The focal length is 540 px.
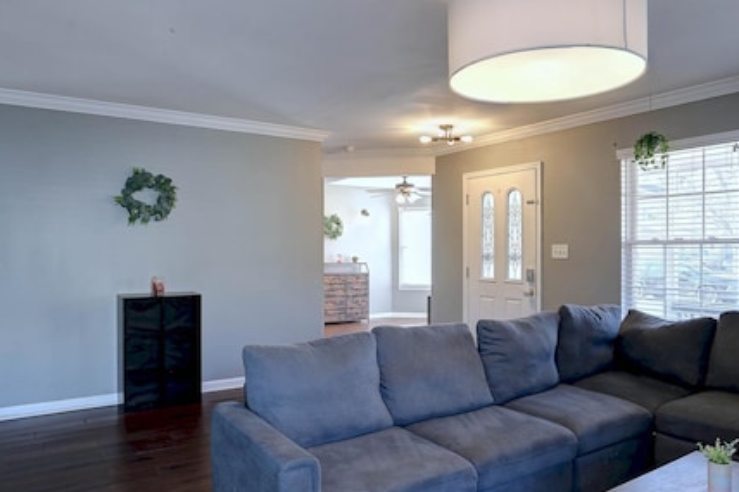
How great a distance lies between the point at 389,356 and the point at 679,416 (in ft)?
5.20

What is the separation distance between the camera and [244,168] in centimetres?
530

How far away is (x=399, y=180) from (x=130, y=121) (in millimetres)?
5428

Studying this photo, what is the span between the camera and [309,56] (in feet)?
11.2

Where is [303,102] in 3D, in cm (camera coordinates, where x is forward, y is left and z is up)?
(453, 56, 120)

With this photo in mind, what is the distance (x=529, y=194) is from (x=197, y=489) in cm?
411

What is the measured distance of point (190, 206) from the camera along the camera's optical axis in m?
5.01

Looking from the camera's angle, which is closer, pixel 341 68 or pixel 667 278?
pixel 341 68

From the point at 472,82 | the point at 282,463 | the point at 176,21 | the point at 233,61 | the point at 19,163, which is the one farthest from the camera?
the point at 19,163

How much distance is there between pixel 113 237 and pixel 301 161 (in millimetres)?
1945

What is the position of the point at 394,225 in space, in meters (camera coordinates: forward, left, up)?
(10.58, -0.49, 0.41)

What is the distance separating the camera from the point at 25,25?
2958mm

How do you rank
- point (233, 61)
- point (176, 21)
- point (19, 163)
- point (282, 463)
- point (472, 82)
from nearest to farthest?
point (282, 463) → point (472, 82) → point (176, 21) → point (233, 61) → point (19, 163)

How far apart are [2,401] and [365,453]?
3469 mm

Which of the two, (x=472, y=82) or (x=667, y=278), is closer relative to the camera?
(x=472, y=82)

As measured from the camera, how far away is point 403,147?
6.67 metres

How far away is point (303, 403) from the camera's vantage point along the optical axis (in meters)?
2.40

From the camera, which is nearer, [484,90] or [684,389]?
[484,90]

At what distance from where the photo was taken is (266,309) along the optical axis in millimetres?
5436

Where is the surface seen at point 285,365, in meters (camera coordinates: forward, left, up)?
(2.43, 0.38, -0.53)

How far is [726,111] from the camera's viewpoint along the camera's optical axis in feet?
13.4

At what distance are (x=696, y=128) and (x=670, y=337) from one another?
1832 mm

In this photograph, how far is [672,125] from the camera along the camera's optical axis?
442 cm
